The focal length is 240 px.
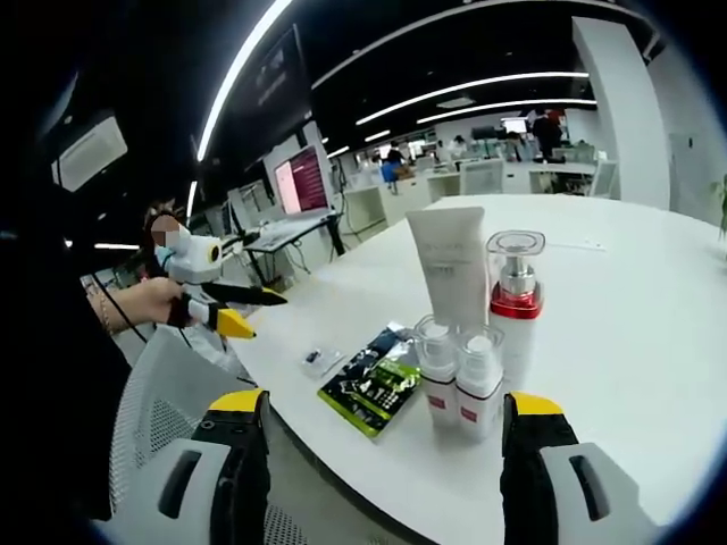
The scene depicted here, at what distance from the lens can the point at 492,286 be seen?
0.513ft

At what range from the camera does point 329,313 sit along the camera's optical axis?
0.458 m

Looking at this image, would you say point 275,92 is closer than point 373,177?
Yes

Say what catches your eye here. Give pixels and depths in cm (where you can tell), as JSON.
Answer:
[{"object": "bottles", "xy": [478, 334], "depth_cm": 13.7}, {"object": "tube", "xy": [449, 263], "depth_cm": 17.0}, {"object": "white table", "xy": [636, 295]}]

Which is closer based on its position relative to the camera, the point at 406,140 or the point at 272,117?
the point at 272,117

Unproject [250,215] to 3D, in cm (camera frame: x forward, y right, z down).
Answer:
(422.3, -258.1, -137.4)

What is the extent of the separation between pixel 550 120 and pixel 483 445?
4.676m

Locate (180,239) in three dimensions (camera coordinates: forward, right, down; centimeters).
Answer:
(23.3, -26.2, -5.8)

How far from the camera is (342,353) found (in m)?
0.343

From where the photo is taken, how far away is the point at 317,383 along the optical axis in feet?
0.979

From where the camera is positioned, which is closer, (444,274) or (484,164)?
(444,274)

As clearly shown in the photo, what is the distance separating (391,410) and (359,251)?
0.579 metres

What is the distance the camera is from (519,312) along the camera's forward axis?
13.6 cm

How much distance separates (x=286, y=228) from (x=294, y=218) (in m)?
0.114

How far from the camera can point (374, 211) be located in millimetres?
3804

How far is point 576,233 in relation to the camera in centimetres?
45.5

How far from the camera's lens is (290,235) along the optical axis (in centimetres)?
69.4

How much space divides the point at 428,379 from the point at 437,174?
2.768 meters
